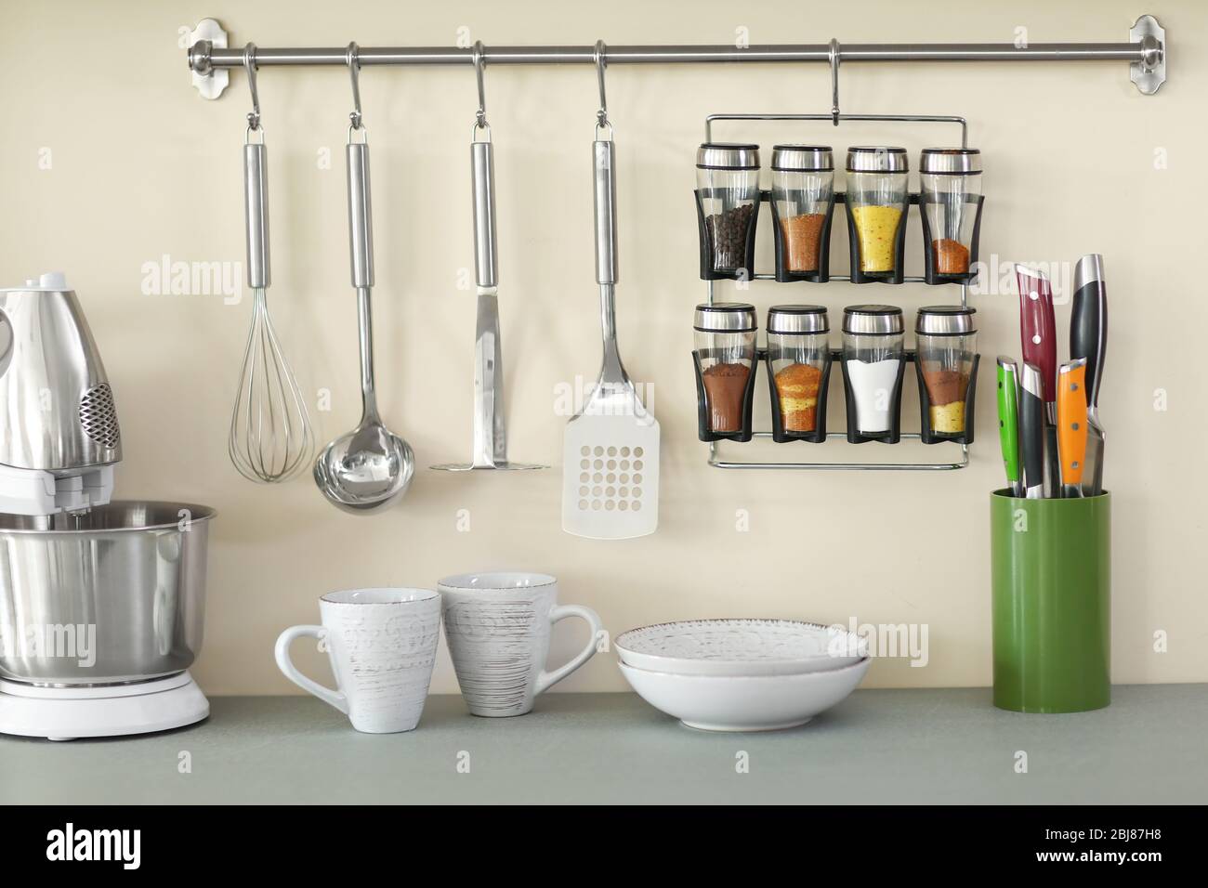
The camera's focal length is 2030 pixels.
Give me the longest visible dimension of the white slotted spatula seen at (609, 416). Answer: 0.32 m
What's the depth to the kitchen knife seen at (1094, 354)? Answer: 1.60 m
Would you mind estimating how wide the white slotted spatula seen at (609, 416) is? Answer: 0.07 m
